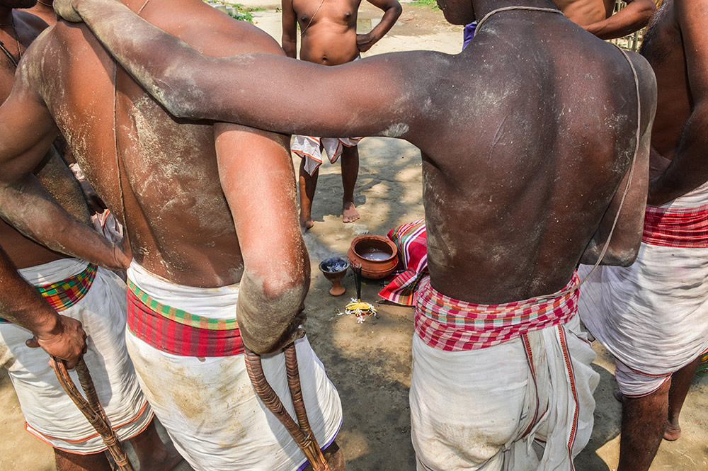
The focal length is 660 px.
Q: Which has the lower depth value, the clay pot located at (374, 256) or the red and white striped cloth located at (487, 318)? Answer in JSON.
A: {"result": "red and white striped cloth"}
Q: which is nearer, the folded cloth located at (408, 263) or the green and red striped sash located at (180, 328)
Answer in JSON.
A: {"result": "green and red striped sash"}
